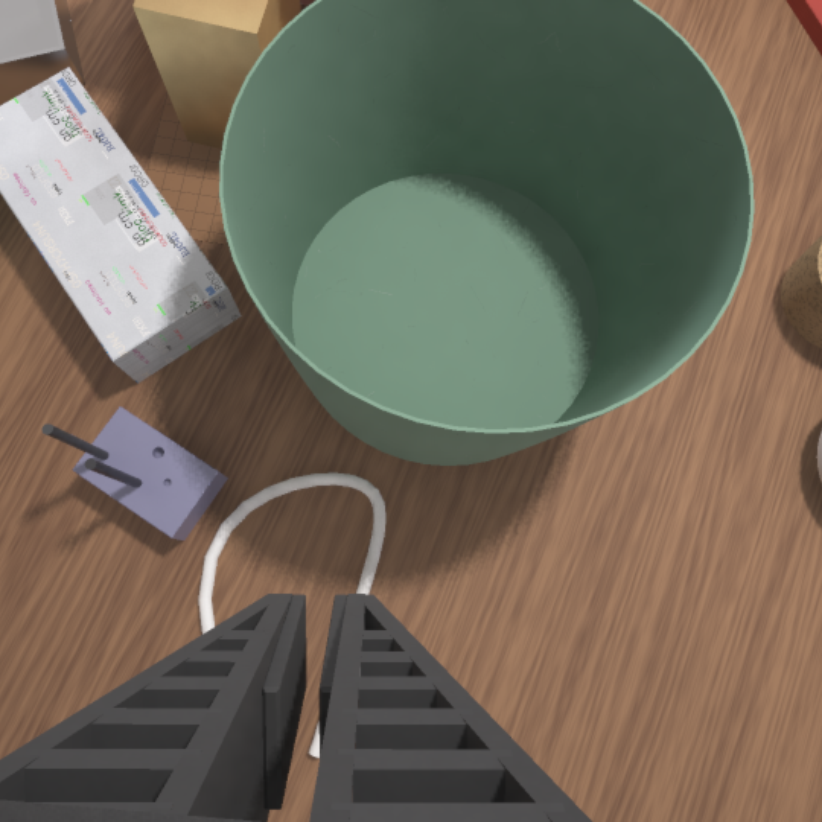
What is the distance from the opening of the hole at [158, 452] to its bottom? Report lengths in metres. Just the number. 0.006
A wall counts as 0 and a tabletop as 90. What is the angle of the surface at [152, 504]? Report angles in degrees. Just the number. 90
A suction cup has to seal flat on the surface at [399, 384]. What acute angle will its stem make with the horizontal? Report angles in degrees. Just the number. 90
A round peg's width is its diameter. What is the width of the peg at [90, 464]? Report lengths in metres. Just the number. 0.005
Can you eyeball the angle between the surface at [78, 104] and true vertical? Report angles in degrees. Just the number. 90
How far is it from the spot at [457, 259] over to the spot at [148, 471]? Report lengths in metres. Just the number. 0.204
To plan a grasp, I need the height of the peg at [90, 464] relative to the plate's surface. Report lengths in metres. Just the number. 0.061
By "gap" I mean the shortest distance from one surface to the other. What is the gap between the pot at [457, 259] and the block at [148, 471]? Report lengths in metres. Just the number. 0.061
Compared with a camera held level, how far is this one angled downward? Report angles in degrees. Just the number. 76
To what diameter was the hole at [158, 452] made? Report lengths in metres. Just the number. 0.006
